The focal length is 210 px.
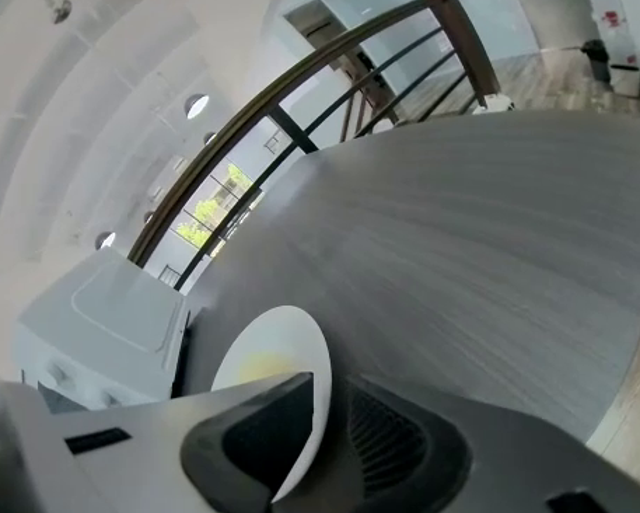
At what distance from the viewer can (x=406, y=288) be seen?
130 millimetres

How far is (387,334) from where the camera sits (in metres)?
0.119

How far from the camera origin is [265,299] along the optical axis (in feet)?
0.830

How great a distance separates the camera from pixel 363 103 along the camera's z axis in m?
2.350

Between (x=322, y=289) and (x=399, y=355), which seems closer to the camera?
(x=399, y=355)

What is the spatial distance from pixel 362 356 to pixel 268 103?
949 millimetres

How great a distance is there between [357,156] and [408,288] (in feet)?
0.941

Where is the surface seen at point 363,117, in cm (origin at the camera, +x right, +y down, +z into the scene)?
(53.4, -177.1, 243.3)

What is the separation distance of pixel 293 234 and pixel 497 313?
27.4 centimetres

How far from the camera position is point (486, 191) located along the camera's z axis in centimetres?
12.8

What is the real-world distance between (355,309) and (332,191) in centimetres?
22.0

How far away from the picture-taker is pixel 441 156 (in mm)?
189

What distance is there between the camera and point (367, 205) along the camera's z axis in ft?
0.741

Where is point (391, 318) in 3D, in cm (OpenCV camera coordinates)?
(4.4, 3.8, 12.4)

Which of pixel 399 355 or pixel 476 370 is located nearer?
pixel 476 370

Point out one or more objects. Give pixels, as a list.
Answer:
- plate [280, 369]

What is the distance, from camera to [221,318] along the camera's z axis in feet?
1.040
